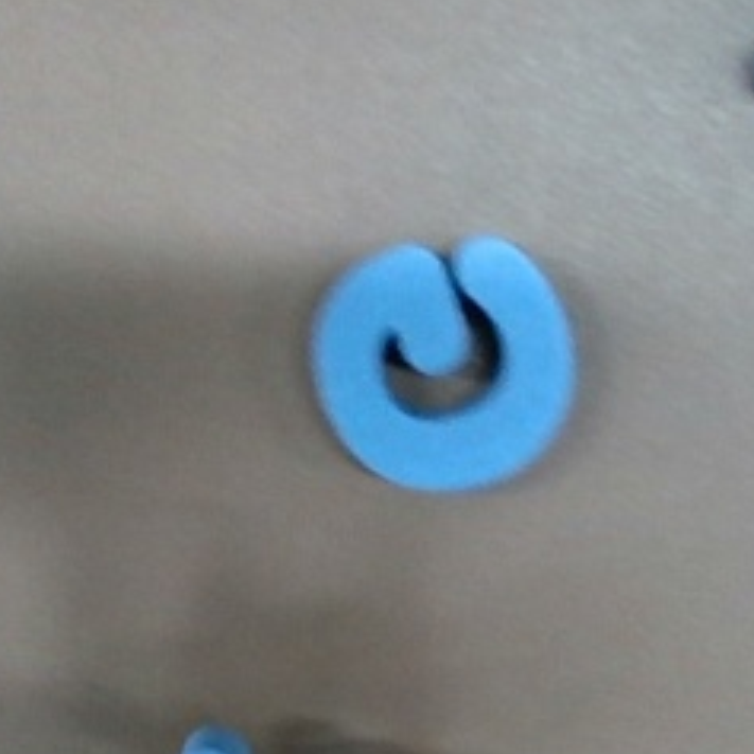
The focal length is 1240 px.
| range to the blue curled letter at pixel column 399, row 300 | 6.0 inches |
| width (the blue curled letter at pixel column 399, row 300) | 1.2 inches |
